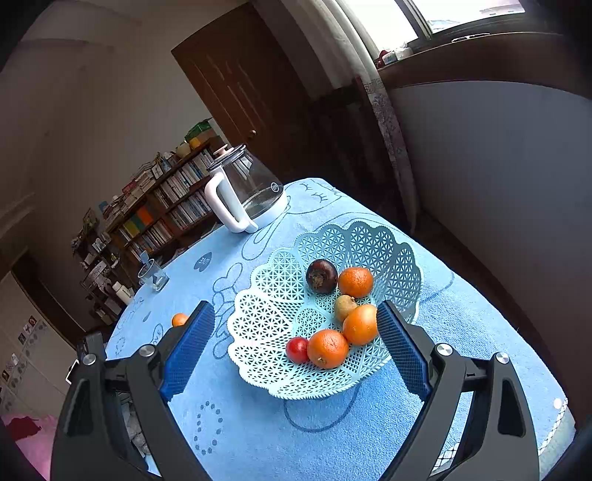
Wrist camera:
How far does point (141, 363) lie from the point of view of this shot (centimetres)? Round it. roughly 6 centimetres
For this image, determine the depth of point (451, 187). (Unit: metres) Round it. roughly 0.74 metres
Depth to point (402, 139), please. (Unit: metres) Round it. roughly 0.90 metres
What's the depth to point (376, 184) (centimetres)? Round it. roughly 113 centimetres
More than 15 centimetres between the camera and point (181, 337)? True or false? false
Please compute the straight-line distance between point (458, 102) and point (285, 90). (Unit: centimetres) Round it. roughly 145 centimetres
